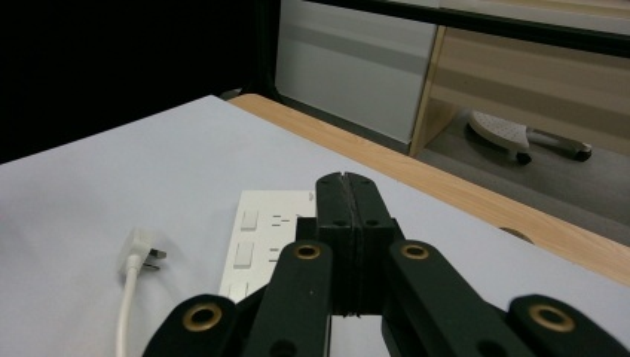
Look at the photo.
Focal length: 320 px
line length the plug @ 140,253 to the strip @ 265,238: 10.8 cm
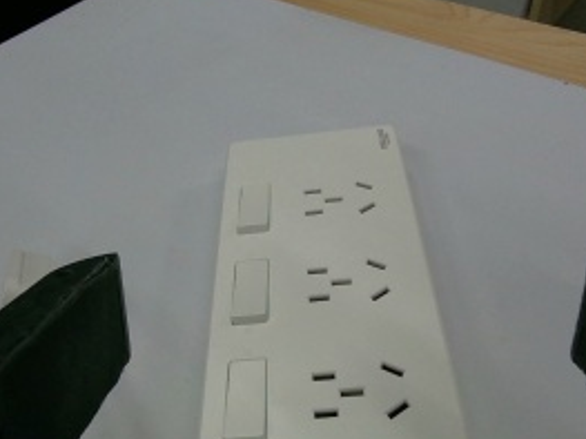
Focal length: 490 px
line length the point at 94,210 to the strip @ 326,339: 16.2 cm
